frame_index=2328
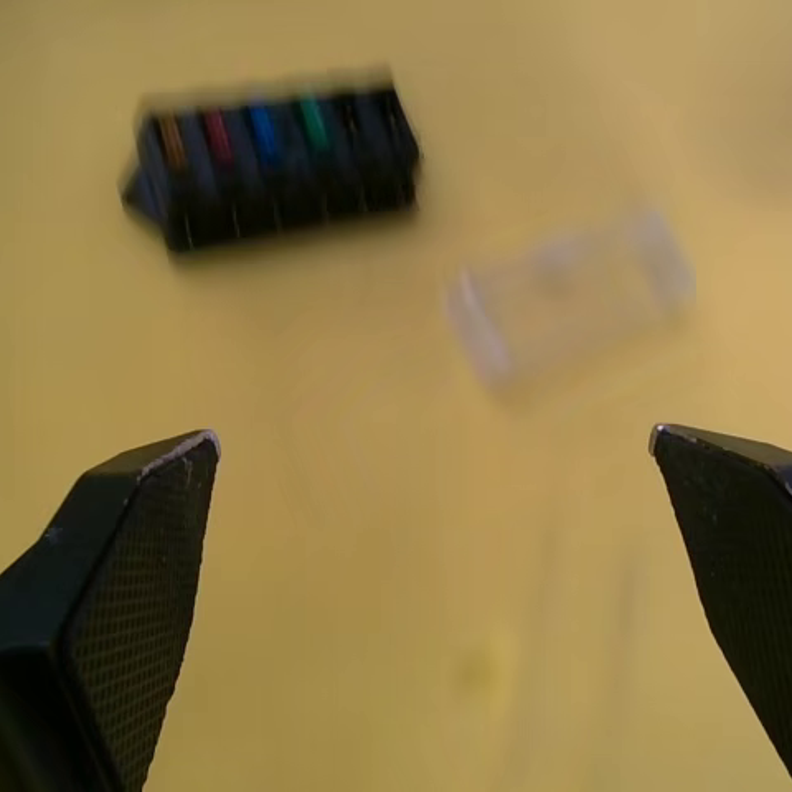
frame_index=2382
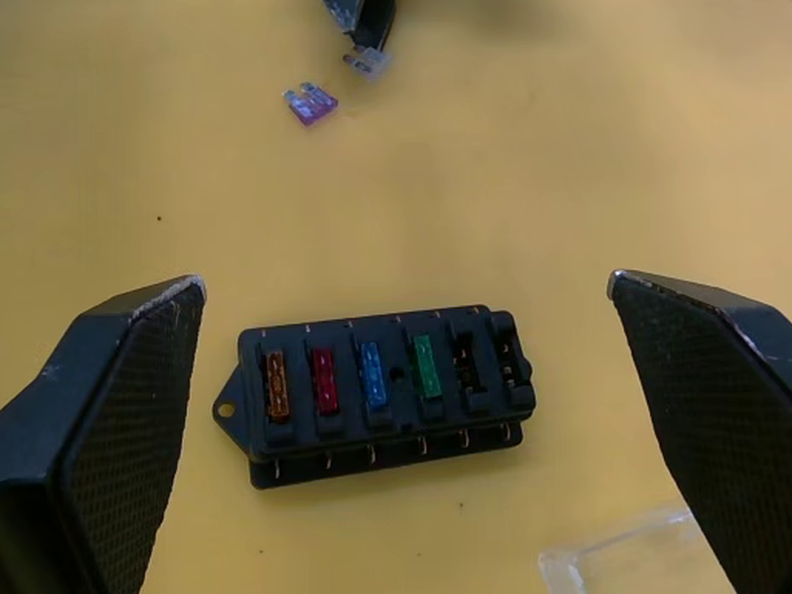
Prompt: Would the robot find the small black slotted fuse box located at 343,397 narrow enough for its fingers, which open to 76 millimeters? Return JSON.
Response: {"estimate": true}

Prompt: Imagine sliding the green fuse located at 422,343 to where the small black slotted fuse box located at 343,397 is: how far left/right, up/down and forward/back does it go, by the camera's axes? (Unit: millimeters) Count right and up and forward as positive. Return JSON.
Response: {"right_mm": -24, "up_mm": -15, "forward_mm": -9}

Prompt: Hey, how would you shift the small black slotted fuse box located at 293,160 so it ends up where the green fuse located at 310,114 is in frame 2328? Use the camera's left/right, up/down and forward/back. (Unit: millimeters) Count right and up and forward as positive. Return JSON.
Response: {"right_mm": 5, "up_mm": 17, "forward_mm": 6}

